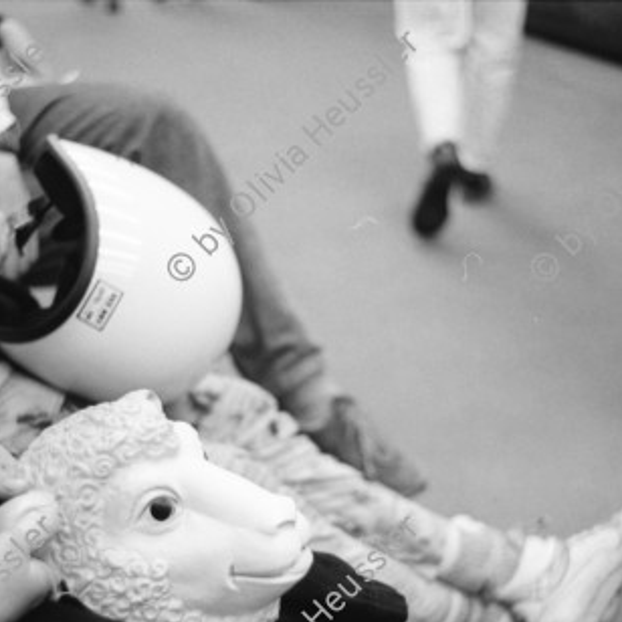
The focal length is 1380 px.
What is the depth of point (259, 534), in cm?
142.6
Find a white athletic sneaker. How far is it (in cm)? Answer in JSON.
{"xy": [578, 578], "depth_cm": 189.6}
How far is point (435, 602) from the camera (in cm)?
182.6
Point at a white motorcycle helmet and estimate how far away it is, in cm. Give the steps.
Location: (120, 283)
Opposite edges: (110, 398), (132, 162)
Apparent size = √((132 - 110)² + (398 - 162)²) = 237 px
Real size ≈ 28.3 cm
Distance from the camera = focal length · real size / apparent size = 1380 · 28.3 / 237 = 164.8 cm
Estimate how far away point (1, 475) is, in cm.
145.1
